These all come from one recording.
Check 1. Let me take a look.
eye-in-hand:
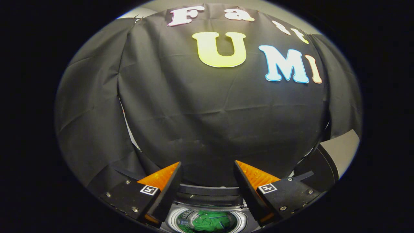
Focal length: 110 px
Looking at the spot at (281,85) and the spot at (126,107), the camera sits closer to the spot at (126,107).
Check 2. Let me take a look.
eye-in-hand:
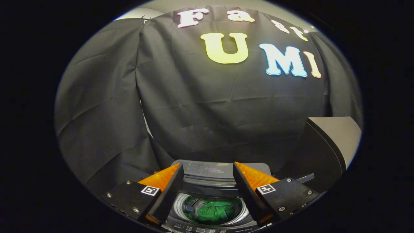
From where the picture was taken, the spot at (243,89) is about 62.7 centimetres away.
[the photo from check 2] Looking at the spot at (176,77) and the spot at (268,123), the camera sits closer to the spot at (176,77).
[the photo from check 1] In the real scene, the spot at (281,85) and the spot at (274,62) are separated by 17.9 centimetres, point to point.
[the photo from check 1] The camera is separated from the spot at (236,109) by 58.2 centimetres.
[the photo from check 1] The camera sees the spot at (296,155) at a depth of 66.9 centimetres.
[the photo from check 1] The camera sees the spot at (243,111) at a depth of 58.7 centimetres.
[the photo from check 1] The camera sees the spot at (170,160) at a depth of 63.4 centimetres.
